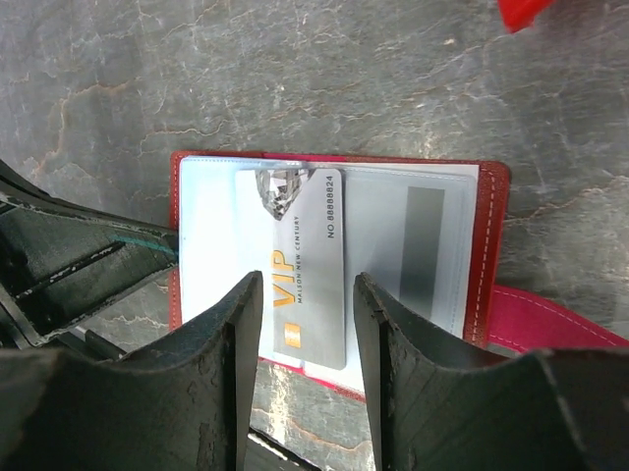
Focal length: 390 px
At what distance from the camera does the spot at (138, 82) appear (centimetres)? It's about 21.7 cm away.
I need to know which of the spot at (34, 17) and the grey VIP credit card located at (304, 245) is farther from the camera. The spot at (34, 17) is farther.
Along the viewing direction, how far away is the spot at (452, 136) (centimetres)? Its depth is about 13.2 cm.
